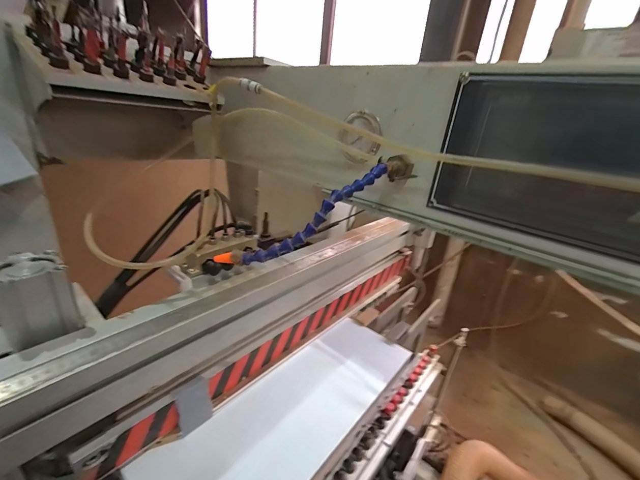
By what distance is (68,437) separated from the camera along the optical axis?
33.6 centimetres

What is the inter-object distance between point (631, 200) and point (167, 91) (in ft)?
2.007

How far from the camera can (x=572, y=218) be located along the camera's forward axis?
1.062 feet

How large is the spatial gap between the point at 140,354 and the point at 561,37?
2.001 meters

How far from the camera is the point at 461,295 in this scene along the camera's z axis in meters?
2.287

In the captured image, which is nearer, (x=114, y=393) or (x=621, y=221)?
(x=621, y=221)

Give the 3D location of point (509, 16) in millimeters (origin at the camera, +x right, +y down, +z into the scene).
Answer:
(1028, -1216, 1602)

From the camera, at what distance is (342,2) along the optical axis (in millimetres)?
2288

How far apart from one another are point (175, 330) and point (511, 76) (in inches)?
20.44

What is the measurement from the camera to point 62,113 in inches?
17.16

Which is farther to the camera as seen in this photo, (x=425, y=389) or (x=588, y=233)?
(x=425, y=389)

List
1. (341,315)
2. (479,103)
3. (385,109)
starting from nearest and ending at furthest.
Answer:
(479,103)
(385,109)
(341,315)

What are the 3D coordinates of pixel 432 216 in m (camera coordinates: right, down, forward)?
(0.160, -0.033, 0.420)

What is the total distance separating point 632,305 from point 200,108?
239.3 cm

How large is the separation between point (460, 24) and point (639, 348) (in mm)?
1962

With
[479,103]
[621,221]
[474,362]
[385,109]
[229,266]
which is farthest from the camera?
[474,362]

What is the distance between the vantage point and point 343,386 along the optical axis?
1.876 ft

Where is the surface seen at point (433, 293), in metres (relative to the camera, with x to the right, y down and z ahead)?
(0.846, 0.395, 2.196)

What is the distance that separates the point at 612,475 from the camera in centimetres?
142.7

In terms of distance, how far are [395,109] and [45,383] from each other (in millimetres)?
529

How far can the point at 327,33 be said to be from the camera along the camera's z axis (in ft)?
7.787

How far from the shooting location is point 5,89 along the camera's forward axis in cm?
46.8

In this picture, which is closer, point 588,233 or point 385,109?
point 588,233
